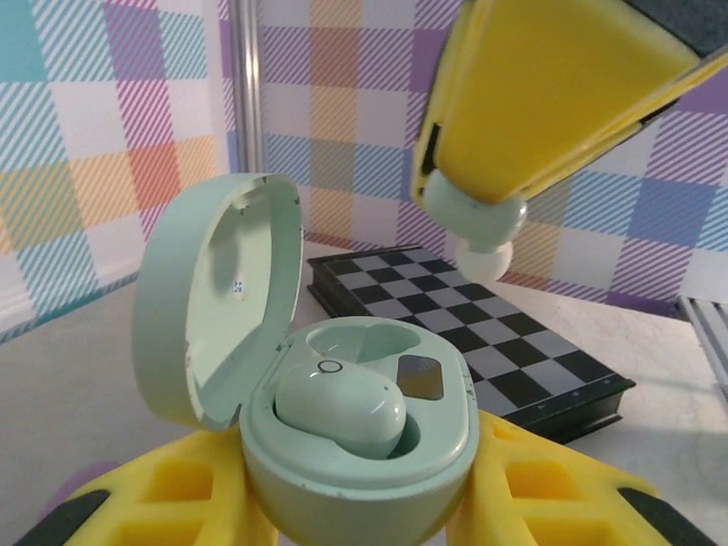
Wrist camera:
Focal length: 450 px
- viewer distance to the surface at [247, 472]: 3 in
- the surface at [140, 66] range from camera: 24 in
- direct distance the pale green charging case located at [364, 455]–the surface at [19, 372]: 20 in
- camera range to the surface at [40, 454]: 14 in
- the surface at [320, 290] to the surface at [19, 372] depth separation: 6 in
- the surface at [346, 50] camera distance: 28 in
